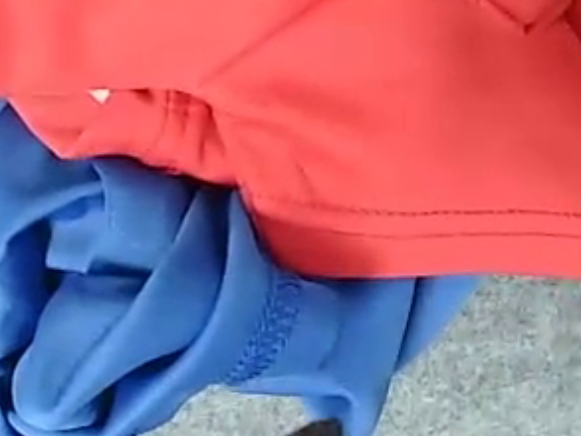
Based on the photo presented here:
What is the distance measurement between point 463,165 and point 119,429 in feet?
0.303

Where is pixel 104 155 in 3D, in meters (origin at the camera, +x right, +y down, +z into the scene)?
(-0.039, -0.013, 0.199)

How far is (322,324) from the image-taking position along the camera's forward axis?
0.182 m

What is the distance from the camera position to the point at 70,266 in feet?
0.690

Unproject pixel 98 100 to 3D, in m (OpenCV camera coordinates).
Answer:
(-0.040, -0.025, 0.199)

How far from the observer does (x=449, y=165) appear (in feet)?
0.640

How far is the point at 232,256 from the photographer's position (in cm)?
18.2

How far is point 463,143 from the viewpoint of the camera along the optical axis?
7.64 inches

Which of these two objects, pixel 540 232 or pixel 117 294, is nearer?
pixel 117 294

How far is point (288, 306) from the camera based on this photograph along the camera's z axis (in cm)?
17.9

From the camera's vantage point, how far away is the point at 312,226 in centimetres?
19.4

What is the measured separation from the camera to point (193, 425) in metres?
0.259

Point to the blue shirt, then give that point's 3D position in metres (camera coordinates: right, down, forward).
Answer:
[102,294], at (-0.038, 0.016, 0.186)

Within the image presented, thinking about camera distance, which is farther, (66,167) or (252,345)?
(66,167)

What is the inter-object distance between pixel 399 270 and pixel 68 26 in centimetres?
8.7

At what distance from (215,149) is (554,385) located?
111 millimetres

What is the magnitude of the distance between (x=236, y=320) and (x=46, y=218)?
0.183ft
